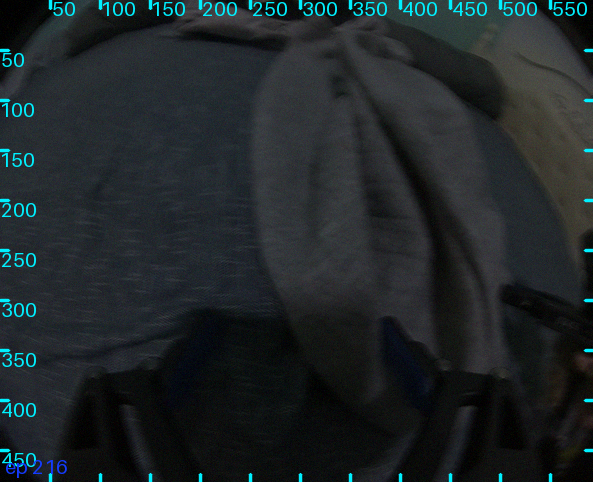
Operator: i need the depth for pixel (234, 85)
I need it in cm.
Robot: I'd estimate 19.8 cm.
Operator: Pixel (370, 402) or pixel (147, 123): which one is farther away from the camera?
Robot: Pixel (147, 123) lies farther out.
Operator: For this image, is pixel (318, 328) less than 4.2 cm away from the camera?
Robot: no
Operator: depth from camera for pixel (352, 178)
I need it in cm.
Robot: 12.4 cm from the camera.
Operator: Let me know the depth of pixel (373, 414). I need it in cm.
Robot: Depth: 9.3 cm.
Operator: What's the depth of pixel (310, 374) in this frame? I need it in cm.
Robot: 10.9 cm from the camera.
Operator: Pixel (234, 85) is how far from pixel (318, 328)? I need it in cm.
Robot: Approximately 25.4 cm.
